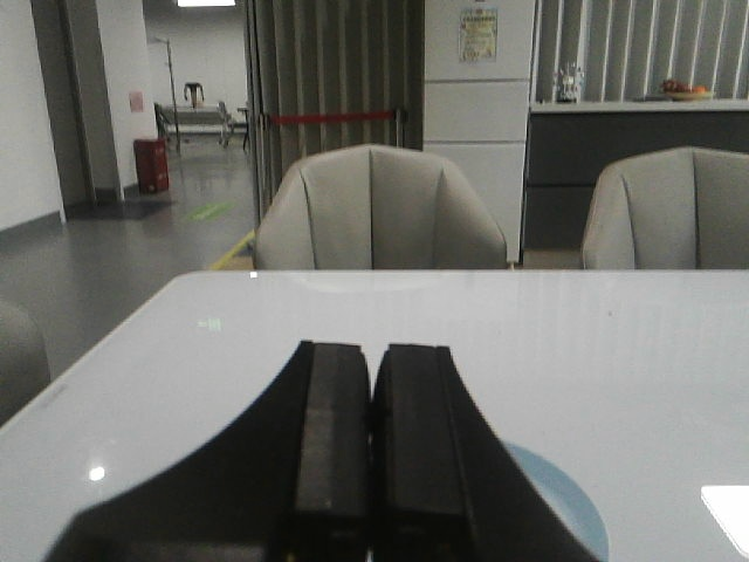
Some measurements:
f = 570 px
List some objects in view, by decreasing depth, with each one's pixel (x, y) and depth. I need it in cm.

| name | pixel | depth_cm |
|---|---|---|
| beige upholstered chair | [362, 206] | 114.9 |
| beige upholstered chair | [680, 207] | 104.5 |
| beige upholstered chair | [23, 365] | 70.6 |
| light blue plate | [569, 501] | 39.1 |

